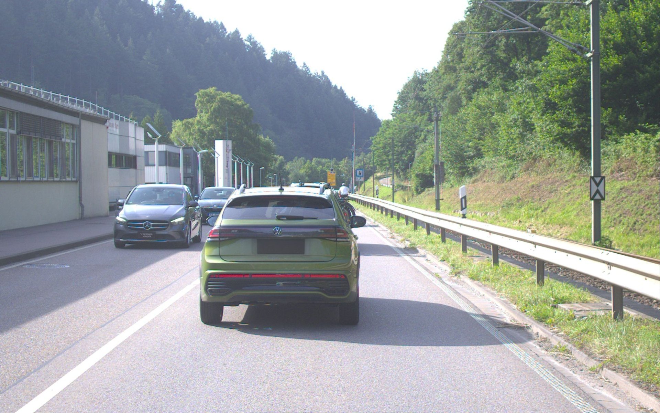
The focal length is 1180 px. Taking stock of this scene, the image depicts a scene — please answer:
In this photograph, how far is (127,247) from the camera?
28.1 m

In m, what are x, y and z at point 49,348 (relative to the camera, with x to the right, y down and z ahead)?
(-2.58, 1.34, 10.92)

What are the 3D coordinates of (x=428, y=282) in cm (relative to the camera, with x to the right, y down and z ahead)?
(159, 125, 1864)

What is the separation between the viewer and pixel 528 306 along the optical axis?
14.0 m

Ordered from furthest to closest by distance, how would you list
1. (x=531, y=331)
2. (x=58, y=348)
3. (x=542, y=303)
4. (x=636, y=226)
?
(x=636, y=226)
(x=542, y=303)
(x=531, y=331)
(x=58, y=348)

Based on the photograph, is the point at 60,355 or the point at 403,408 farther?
the point at 60,355

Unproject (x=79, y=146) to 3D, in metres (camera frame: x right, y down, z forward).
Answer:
(-9.28, -2.09, 44.12)

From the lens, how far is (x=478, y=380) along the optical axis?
9.27m

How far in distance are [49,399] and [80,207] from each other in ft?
119

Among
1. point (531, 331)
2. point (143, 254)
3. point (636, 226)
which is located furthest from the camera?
point (636, 226)

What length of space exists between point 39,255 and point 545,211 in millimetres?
36702

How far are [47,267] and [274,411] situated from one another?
570 inches

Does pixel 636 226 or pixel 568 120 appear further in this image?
pixel 568 120

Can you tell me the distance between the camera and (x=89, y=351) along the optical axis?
35.0ft

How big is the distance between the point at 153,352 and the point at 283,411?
2.92m

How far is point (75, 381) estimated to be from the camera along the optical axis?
910 cm

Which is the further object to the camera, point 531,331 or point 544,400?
point 531,331

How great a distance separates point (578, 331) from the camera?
11.4m

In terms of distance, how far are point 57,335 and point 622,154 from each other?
47.6 m

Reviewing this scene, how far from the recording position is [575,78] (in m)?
60.5

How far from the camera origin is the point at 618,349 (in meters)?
10.1

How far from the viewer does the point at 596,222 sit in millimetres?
46053

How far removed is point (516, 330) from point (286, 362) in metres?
3.38
